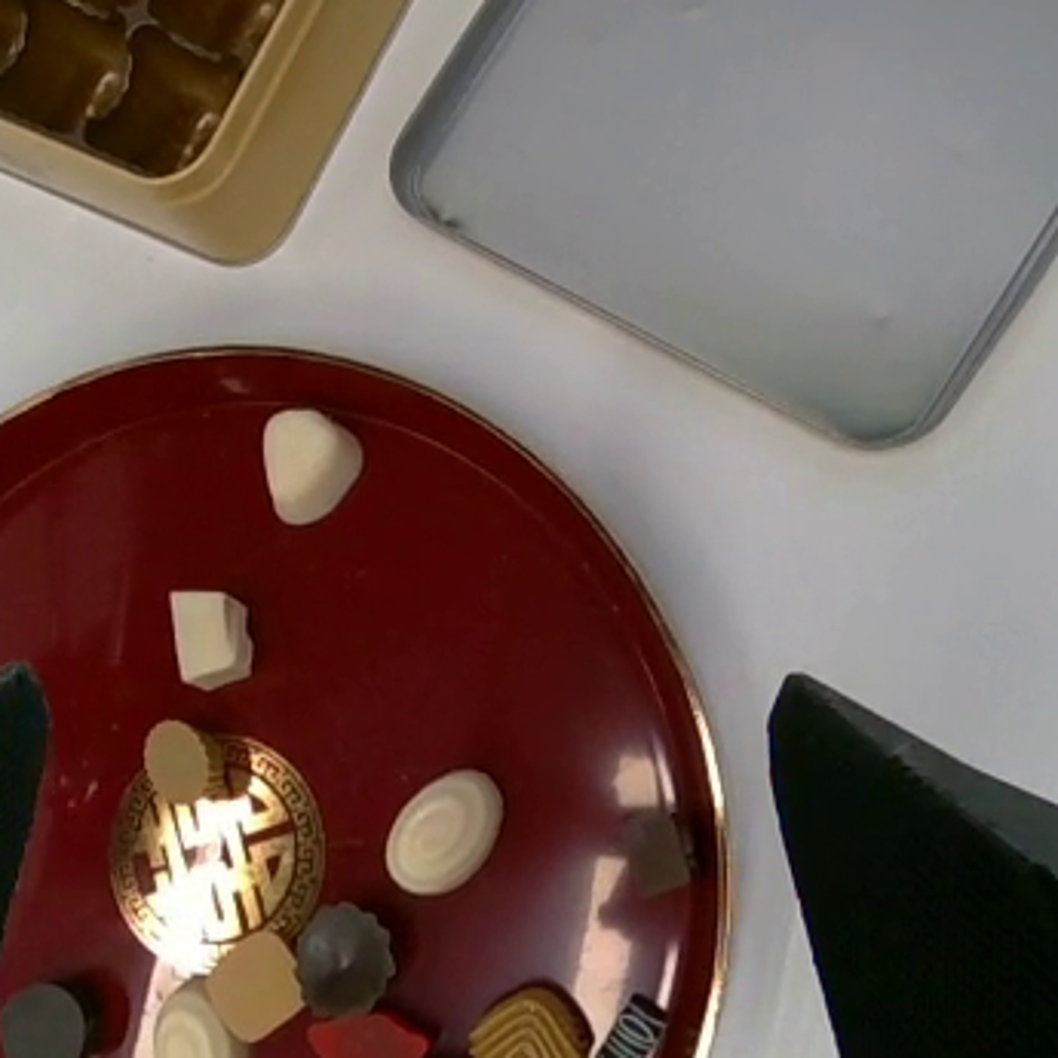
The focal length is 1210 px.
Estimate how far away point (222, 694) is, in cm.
36.9
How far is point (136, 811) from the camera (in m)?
0.369
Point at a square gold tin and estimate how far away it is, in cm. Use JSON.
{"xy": [130, 10], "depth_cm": 35.7}
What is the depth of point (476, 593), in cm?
35.3
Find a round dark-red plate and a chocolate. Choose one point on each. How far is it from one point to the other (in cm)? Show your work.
Round dark-red plate: pixel (452, 562), depth ≈ 35.7 cm
Chocolate: pixel (446, 832), depth ≈ 33.3 cm
Gap across the image ≈ 7.5 cm
Depth gap = 35.7 - 33.3 = 2.4 cm
Distance = √(gap across the image² + depth gap²) = √(7.5² + 2.4²) = 7.9 cm
